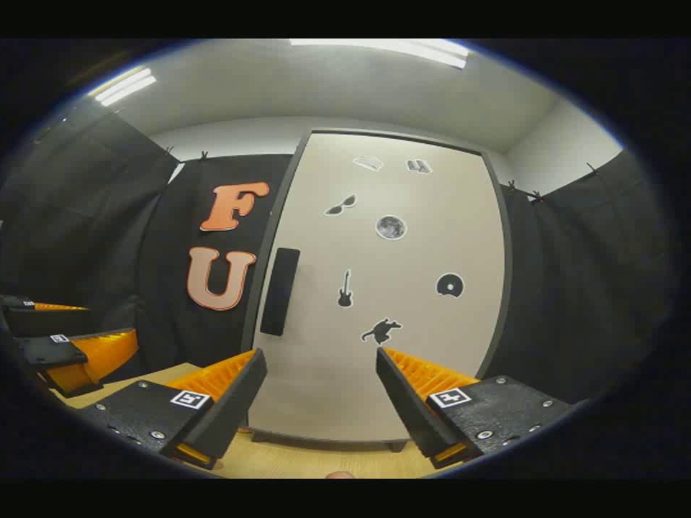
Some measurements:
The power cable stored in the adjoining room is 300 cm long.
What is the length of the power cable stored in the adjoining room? 300 cm.
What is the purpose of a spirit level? A spirit level is used to check whether a surface is perfectly horizontal or vertical.
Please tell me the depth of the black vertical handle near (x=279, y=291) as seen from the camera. About 29.3 cm.
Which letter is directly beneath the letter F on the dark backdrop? The letter U.
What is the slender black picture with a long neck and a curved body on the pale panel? It is a picture of a guitar.
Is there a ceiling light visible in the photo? Yes, there is.
